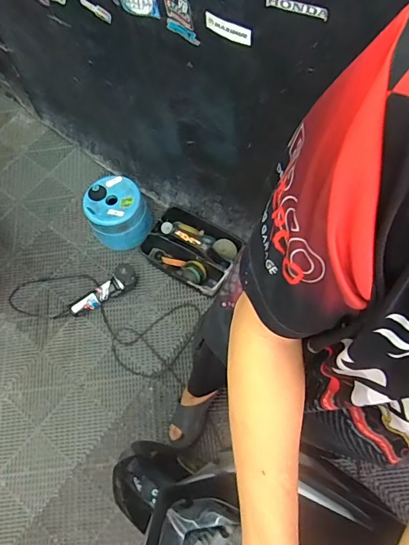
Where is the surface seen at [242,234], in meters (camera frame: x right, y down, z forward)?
(0.147, -0.145, 1.626)

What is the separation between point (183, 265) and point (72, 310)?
0.46 m

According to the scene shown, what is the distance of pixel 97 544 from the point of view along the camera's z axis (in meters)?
1.36

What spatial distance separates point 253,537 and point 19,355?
1444mm

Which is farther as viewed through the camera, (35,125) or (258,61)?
(35,125)

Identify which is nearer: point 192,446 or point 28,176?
point 192,446

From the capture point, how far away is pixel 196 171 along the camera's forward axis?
4.748ft

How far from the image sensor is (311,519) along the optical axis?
62.1cm

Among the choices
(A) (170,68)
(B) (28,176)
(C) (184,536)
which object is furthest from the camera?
(B) (28,176)

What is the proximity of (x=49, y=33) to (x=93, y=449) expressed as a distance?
1366 mm

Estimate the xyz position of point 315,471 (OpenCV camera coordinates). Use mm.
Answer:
(192, 344, 728)

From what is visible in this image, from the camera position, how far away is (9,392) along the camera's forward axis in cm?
155.0

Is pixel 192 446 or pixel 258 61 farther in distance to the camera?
pixel 192 446

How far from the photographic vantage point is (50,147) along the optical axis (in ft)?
6.59

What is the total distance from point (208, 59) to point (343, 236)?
83.2cm

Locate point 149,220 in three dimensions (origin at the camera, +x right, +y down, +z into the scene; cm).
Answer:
(-22.5, -21.4, 173.4)

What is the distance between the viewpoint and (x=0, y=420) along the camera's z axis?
1.51 metres

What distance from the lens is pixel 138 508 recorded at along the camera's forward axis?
3.172 feet

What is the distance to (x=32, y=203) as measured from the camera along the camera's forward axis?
6.218ft

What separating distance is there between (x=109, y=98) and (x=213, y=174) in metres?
0.43

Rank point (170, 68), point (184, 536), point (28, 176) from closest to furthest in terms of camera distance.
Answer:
point (184, 536), point (170, 68), point (28, 176)

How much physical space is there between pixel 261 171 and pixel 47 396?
1096 mm

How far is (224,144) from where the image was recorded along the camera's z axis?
119.0 cm
